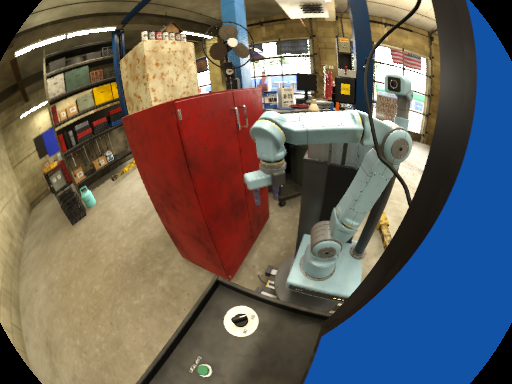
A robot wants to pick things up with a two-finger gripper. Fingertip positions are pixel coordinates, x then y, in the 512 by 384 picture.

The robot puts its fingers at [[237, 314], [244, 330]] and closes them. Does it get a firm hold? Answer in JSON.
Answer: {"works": true}

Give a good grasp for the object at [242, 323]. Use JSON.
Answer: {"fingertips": [[238, 314], [243, 331]]}

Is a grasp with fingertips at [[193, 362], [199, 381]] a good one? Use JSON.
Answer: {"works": false, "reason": "slips"}

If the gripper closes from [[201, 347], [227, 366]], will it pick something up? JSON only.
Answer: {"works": false, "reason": "misses"}

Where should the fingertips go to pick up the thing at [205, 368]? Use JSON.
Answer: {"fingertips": [[203, 359], [207, 381]]}

